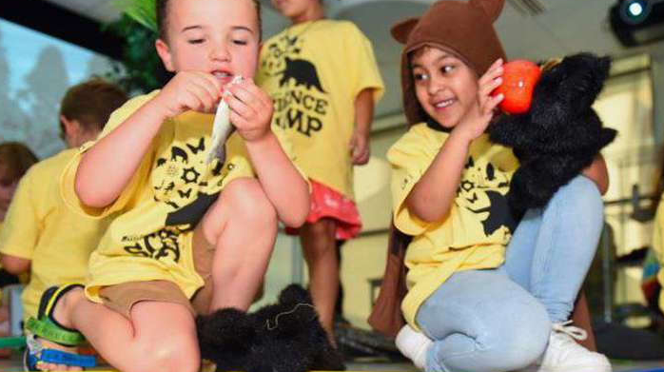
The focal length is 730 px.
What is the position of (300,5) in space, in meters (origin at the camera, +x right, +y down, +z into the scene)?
(-0.10, -0.55, 2.20)

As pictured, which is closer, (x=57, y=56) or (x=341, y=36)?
(x=341, y=36)

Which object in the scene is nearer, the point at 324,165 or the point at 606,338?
the point at 324,165

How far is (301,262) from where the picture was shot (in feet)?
15.4

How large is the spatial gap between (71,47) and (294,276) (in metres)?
1.90

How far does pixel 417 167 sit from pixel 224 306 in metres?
0.49

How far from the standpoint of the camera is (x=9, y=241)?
6.14ft

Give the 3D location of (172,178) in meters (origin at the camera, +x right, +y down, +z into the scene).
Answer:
(-0.29, -0.01, 1.35)

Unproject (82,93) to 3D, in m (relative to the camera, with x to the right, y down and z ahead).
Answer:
(-0.73, -0.27, 2.14)

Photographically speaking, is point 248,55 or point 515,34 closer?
point 248,55

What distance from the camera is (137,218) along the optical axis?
1317 millimetres

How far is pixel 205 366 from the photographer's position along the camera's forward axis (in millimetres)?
1137

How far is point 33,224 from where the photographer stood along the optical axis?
1.89 m

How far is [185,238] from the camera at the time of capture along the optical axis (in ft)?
4.52

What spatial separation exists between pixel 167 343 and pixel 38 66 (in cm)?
323

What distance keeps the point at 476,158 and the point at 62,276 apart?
107cm

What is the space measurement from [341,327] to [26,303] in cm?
87

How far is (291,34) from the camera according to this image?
216 centimetres

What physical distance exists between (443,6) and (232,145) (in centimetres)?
56

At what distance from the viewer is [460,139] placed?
4.39ft

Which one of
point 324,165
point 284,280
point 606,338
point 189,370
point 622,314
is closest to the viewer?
point 189,370

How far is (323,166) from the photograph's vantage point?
1.96 metres

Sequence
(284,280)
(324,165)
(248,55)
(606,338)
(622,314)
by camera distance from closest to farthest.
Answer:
(248,55) < (324,165) < (606,338) < (622,314) < (284,280)
